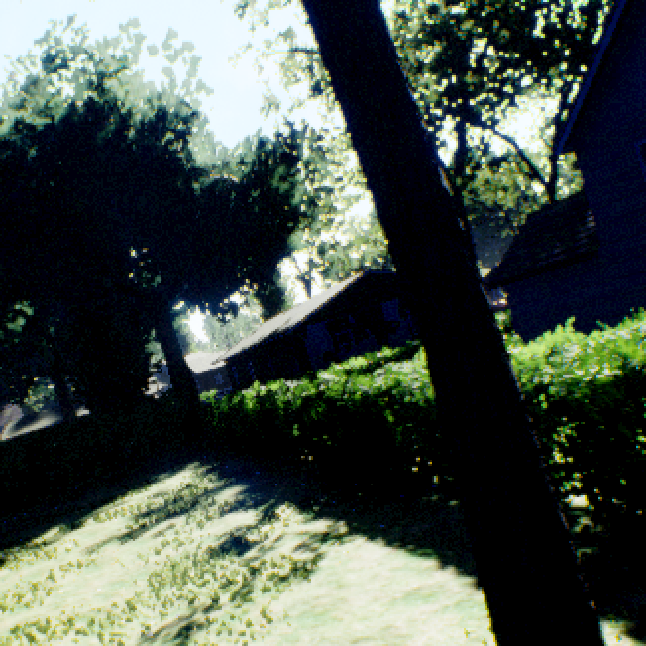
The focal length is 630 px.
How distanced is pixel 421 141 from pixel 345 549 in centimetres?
649

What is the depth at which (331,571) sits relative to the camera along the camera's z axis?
29.3 ft

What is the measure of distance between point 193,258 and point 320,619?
32.3 meters

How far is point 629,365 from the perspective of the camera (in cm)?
681

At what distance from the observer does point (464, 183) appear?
147 feet

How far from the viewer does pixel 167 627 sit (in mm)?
8243

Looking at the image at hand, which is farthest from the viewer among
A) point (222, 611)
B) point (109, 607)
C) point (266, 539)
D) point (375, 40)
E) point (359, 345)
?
point (359, 345)

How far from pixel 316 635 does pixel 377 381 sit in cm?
594

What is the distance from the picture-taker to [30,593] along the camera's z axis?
11743 mm

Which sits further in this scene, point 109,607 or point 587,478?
point 109,607

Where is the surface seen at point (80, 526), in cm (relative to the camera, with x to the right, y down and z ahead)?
(-744, 621, 1785)

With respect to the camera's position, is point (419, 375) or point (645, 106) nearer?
point (419, 375)

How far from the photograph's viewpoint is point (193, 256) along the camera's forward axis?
37.8m

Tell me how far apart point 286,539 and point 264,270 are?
35.0 m

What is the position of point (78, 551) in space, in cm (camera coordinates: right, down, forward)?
(-613, 572, 1449)

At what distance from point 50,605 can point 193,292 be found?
37.3 m

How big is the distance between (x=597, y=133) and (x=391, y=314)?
66.5 ft

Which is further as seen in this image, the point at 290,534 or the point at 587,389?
the point at 290,534

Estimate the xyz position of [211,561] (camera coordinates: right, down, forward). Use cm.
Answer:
(-204, 434, 1088)

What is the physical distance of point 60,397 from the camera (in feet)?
240

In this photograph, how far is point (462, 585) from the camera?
24.6ft

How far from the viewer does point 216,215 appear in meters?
43.9

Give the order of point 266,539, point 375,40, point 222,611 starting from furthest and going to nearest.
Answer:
point 266,539 → point 222,611 → point 375,40
